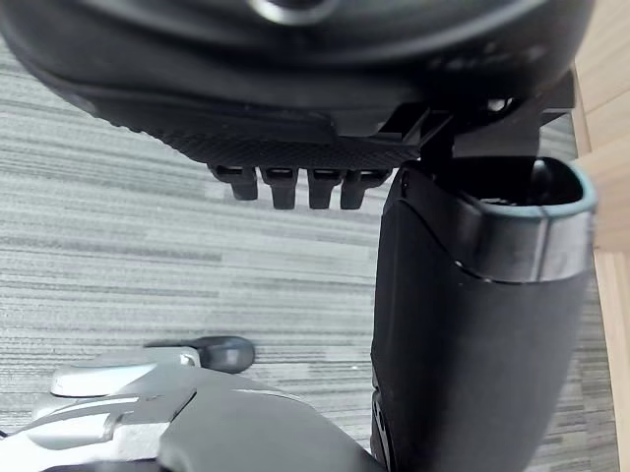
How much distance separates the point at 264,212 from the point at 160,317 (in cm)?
27.6

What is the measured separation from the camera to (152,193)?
56.9cm

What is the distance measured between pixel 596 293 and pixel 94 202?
1.304 meters

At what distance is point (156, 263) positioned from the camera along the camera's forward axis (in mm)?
551

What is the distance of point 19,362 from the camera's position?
0.469 m

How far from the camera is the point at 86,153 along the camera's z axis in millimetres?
548

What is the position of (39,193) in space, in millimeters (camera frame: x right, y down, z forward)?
(-503, -103, 516)

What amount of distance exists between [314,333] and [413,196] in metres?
0.586

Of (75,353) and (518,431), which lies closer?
(518,431)

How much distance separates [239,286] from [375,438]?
1.765 ft

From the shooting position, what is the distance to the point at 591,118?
94.2 cm

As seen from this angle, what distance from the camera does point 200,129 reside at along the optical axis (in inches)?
2.47

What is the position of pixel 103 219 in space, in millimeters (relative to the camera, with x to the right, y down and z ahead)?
(-404, -58, 539)

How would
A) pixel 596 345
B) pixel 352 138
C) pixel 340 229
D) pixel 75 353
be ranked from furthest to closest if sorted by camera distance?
1. pixel 596 345
2. pixel 340 229
3. pixel 75 353
4. pixel 352 138

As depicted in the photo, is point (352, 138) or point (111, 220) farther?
point (111, 220)

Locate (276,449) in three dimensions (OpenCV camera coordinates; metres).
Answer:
(-0.014, 0.054, 0.081)

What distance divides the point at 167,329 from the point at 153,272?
0.108 meters

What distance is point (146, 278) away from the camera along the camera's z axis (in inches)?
21.34

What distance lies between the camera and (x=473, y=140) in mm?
54

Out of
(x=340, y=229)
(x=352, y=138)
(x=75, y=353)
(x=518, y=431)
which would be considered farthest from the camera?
(x=340, y=229)

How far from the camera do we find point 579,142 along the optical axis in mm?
973

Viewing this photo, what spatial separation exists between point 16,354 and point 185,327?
9.96 inches
